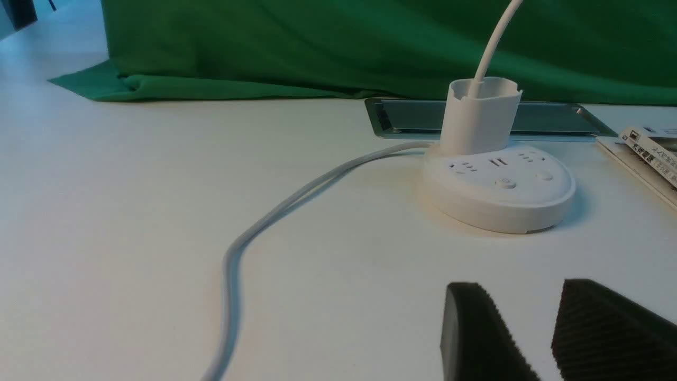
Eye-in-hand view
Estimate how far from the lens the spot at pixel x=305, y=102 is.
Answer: 610 mm
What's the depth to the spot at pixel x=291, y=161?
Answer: 477 mm
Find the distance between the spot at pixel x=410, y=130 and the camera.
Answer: 550 mm
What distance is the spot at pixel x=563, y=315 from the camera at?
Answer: 116 mm
